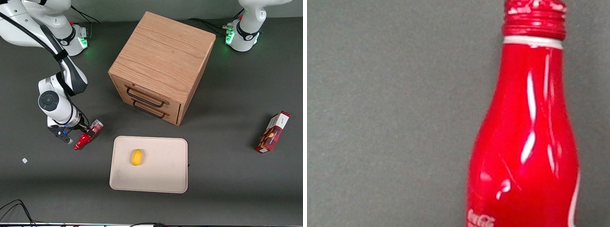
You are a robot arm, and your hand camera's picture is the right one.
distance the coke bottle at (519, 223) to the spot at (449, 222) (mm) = 67
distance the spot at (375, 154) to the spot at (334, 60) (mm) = 52
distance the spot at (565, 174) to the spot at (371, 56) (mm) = 118
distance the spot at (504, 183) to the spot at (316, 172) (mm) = 116
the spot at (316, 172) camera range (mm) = 239
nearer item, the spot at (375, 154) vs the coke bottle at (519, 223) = coke bottle at (519, 223)
